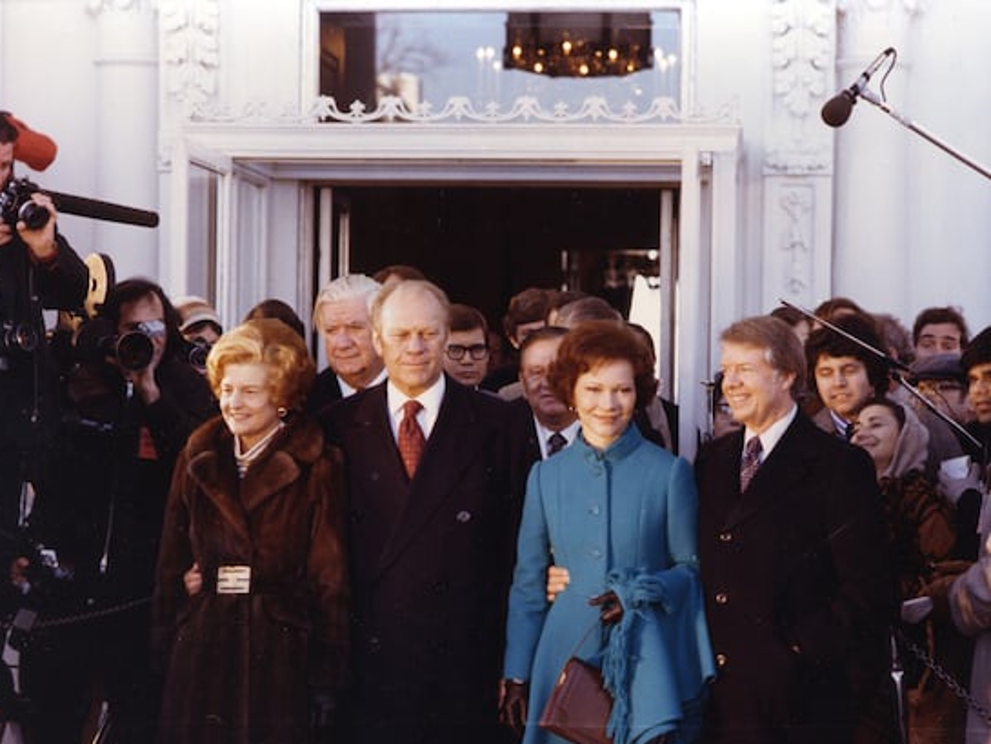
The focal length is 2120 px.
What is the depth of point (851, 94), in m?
7.270
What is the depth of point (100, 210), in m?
6.656
